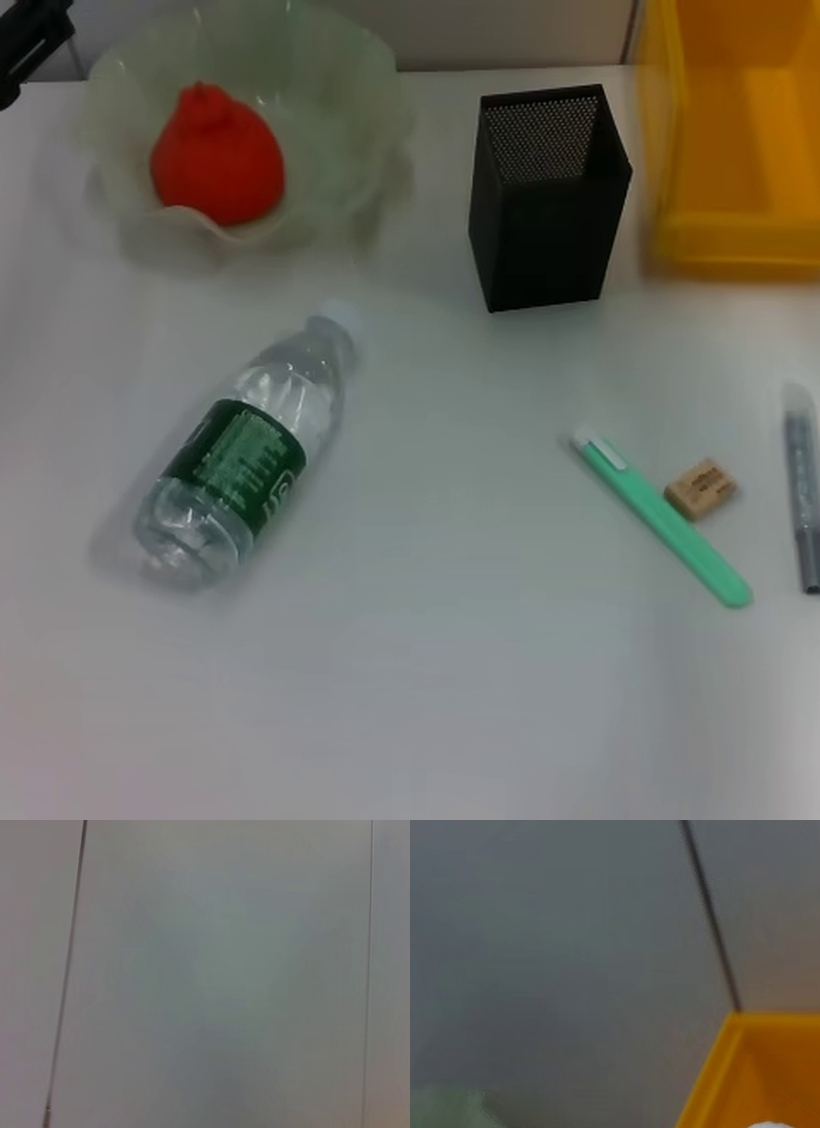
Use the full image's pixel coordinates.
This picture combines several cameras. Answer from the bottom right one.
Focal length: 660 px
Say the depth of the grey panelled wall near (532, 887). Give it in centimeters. Around 41.4 centimeters
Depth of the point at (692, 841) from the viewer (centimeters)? Around 36.2 centimeters
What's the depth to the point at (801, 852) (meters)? Around 0.346 meters
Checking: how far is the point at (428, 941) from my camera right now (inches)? Around 18.5 inches
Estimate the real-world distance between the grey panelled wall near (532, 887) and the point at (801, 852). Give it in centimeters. Around 16.4 centimeters
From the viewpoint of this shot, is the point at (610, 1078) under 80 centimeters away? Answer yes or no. Yes
